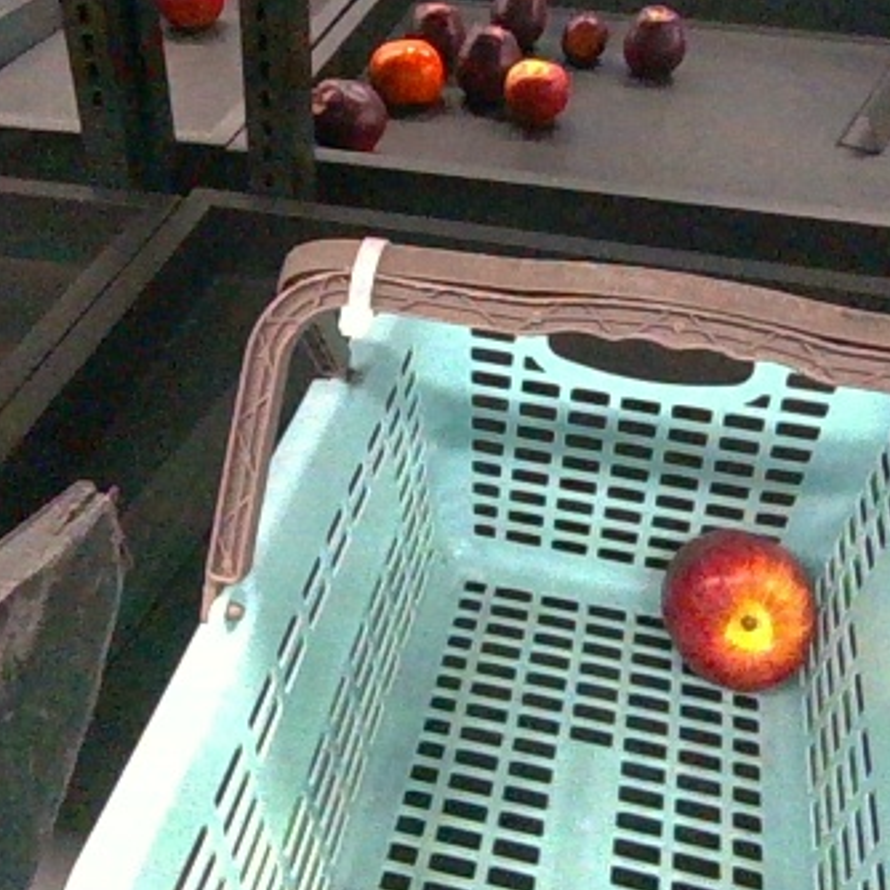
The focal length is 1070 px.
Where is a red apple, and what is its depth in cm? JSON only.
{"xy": [742, 606], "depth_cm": 53.3}
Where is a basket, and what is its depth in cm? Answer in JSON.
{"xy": [395, 707], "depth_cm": 54.1}
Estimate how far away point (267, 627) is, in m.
0.38
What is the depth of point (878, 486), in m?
0.52
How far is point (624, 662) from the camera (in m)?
0.58
